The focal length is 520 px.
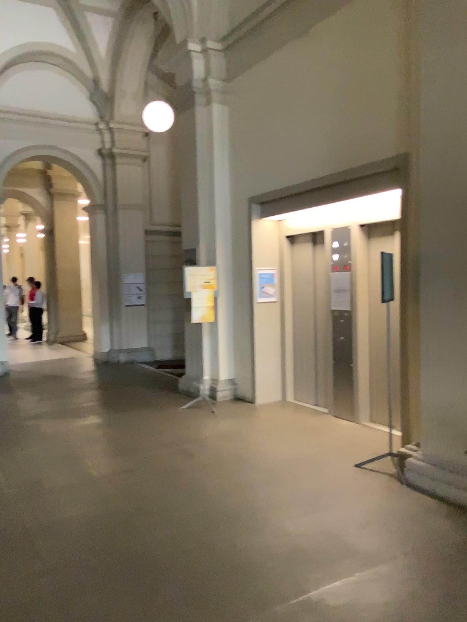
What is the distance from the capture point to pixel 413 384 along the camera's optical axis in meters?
4.09

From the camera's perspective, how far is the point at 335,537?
125 inches

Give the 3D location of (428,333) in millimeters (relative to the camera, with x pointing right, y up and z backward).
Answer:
(1464, -215, -3857)

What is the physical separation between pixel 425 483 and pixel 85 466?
2.76m

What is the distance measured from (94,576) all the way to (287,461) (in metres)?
2.07

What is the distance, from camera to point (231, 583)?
2725mm

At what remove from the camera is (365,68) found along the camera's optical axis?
16.0 ft

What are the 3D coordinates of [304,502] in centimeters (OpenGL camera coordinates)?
(51, -141, -366)

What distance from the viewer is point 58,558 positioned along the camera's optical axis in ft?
9.81

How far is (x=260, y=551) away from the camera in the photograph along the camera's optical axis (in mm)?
3025

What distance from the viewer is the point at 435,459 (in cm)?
379

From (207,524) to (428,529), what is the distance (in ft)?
4.61

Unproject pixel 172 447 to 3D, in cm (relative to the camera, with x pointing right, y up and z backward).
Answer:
(-57, -135, -488)

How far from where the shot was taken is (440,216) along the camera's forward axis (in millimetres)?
3688

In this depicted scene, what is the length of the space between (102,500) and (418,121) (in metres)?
3.68

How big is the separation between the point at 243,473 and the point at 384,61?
3.86 m

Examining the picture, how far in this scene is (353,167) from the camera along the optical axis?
4.89 meters
